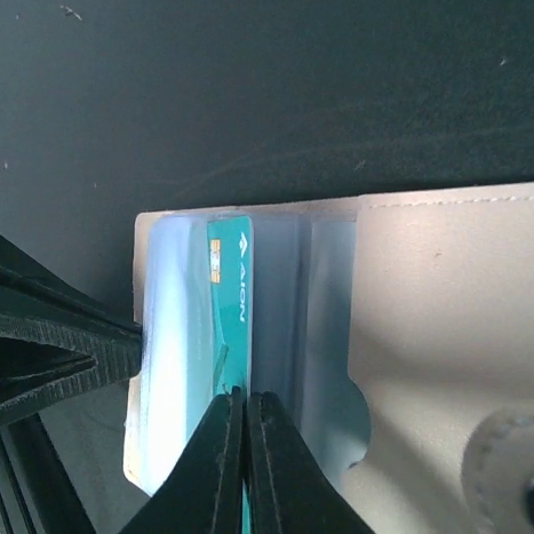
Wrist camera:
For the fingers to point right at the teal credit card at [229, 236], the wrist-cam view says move up.
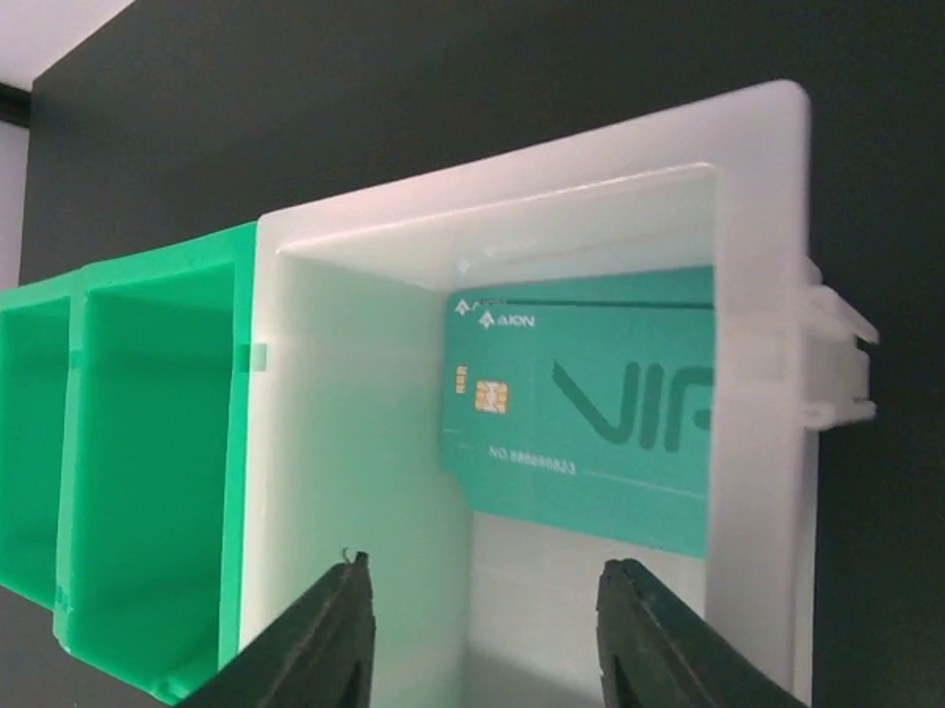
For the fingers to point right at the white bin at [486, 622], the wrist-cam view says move down.
